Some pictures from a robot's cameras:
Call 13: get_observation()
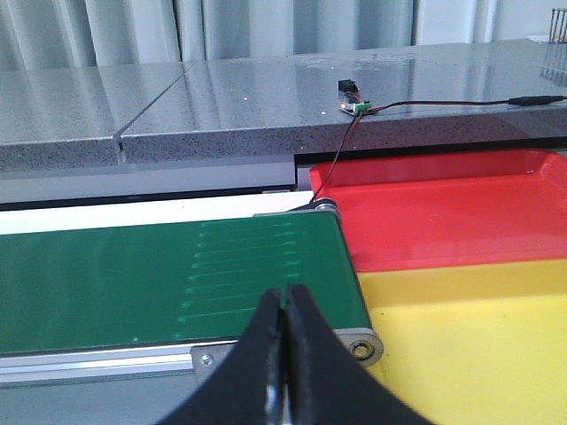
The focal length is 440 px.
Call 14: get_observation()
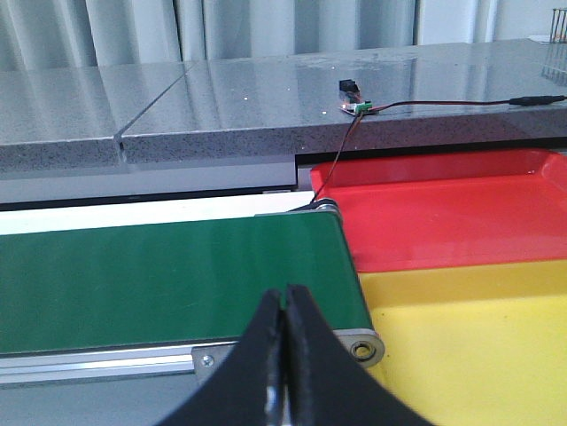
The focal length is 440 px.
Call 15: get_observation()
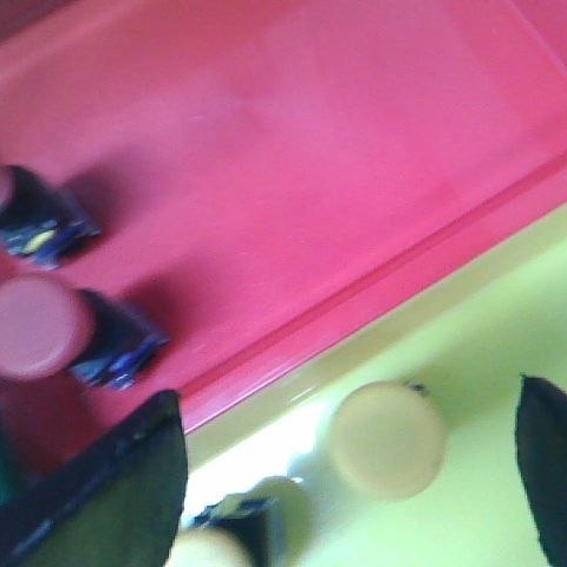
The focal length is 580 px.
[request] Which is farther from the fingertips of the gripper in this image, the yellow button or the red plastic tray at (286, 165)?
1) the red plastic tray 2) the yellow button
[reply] 1)
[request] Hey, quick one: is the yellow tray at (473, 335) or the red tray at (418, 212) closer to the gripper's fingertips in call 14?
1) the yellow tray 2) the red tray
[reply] 1)
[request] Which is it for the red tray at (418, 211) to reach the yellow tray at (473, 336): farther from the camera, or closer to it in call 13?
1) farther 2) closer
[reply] 2)
